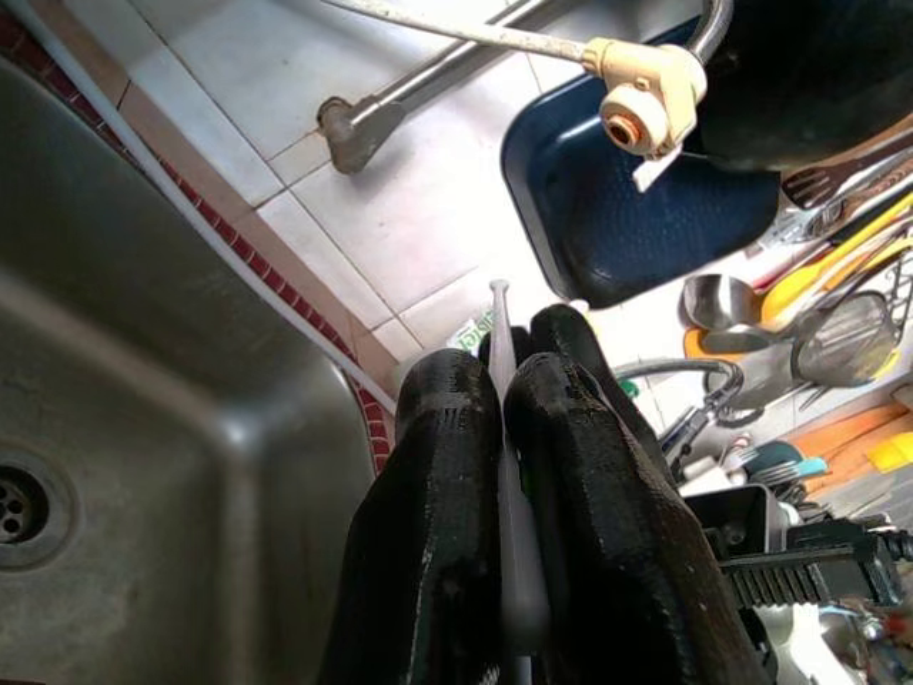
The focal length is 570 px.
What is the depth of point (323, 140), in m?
0.482
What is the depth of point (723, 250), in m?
0.614
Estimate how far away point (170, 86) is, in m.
0.420
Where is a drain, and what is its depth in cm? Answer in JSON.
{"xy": [36, 498], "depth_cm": 36.7}
